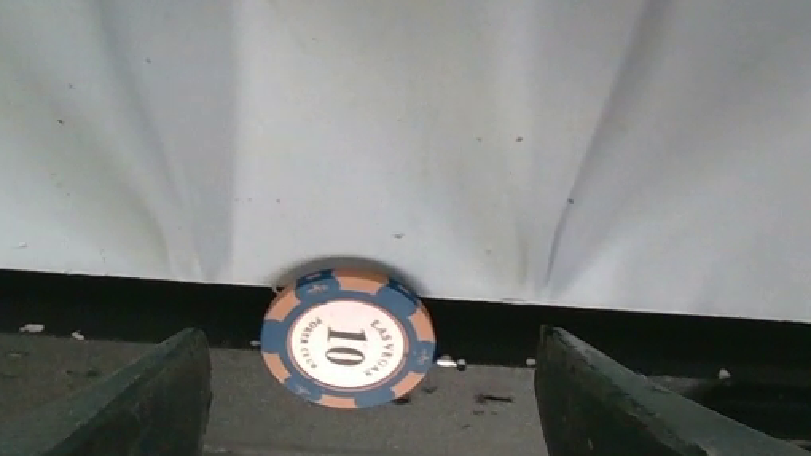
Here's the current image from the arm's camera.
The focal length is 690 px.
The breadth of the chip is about 40 mm.
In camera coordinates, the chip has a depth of 157 mm.
